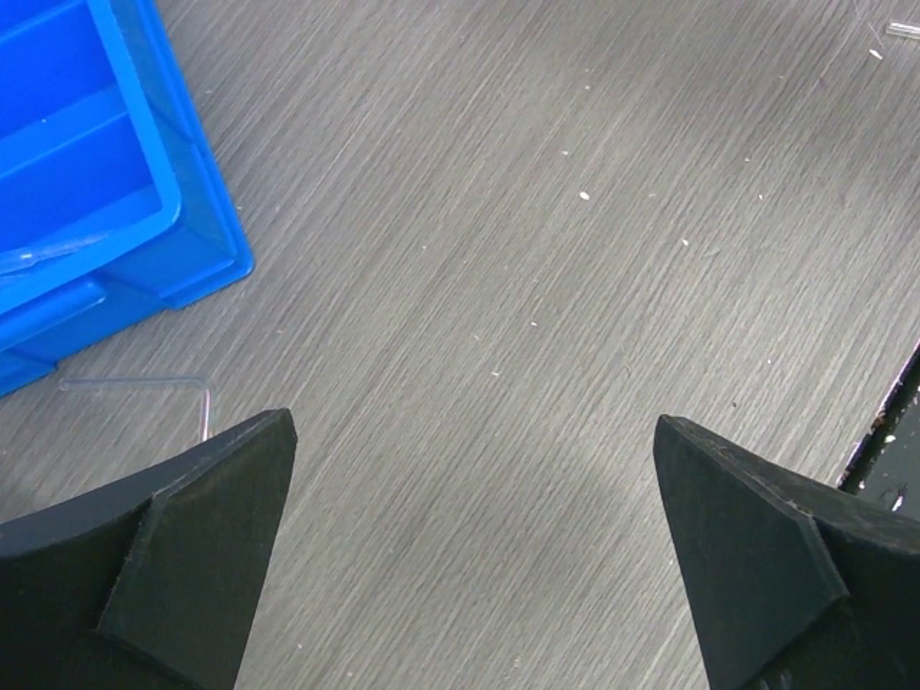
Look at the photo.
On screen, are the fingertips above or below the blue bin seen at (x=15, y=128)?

below

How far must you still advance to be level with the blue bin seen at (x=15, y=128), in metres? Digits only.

0.287

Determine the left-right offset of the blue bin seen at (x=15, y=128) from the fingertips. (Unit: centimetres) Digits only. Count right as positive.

-30.2

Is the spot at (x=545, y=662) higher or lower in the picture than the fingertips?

lower

